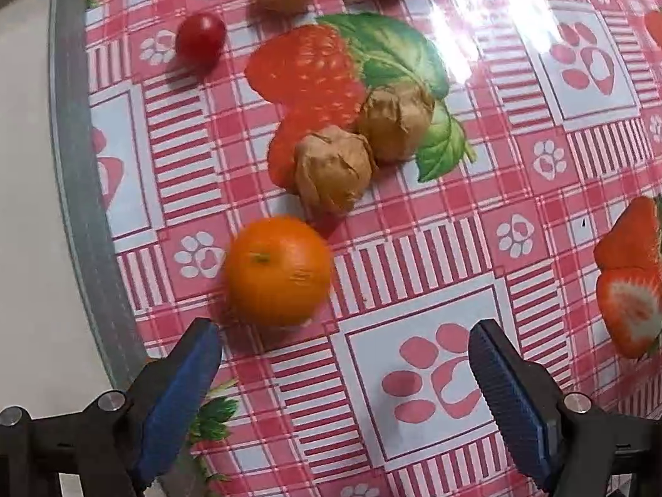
Query: If the red cherry tomato at (202, 31) were used as a stand-in for the size of the orange at (279, 266), would that underestimate or overestimate the size of the orange at (279, 266)?
Result: underestimate
Query: False or true: the orange at (279, 266) is not smaller than the red cherry tomato at (202, 31) in real life?
Result: true
Query: If you guide a person sharing the camera's view toward the red cherry tomato at (202, 31) by clock directions, with 12 straight ahead, is it closer to 3 o'clock or 9 o'clock?
Result: 9 o'clock
